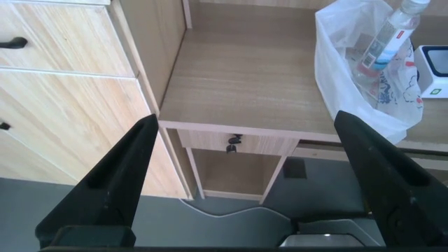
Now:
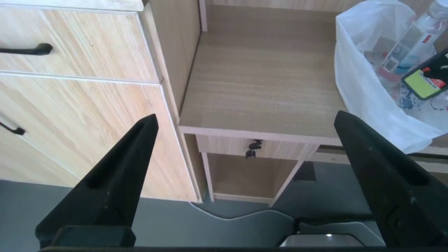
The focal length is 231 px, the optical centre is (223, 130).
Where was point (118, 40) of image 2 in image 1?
[90, 34]
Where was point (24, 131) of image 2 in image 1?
[9, 126]
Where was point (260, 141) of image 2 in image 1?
[240, 136]
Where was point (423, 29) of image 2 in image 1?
[396, 24]
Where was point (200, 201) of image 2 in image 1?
[190, 198]
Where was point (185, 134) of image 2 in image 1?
[168, 129]
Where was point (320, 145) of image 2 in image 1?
[300, 140]
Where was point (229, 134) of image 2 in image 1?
[208, 128]
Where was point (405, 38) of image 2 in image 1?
[380, 34]
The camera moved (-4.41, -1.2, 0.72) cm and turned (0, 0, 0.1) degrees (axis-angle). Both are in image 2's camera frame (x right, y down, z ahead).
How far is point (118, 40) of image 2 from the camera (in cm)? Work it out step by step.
Match in image 1: (90, 34)
Lens distortion: small
Without the rotation = (90, 34) rotated by (0, 0, -0.1) degrees = (90, 34)
Parallax in x = 90 - 118 = -28 px
Pixels from centre = 90 - 223 = -133 px
Depth = (focal length * move right - pixels from centre * move ahead) / parallax = (231 * (-4.41) - (-133) * 0.72) / (-28) = (-1018.71 - (-95.76)) / (-28) = -922.95 / (-28) = 33.0 cm
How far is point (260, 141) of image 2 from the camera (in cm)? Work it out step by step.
Match in image 1: (240, 136)
Lens distortion: small
Without the rotation = (240, 136) rotated by (0, 0, -0.1) degrees = (240, 136)
Parallax in x = 240 - 260 = -20 px
Pixels from centre = 240 - 223 = 17 px
Depth = (focal length * move right - pixels from centre * move ahead) / parallax = (231 * (-4.41) - 17 * 0.72) / (-20) = (-1018.71 - 12.24) / (-20) = -1030.95 / (-20) = 51.5 cm
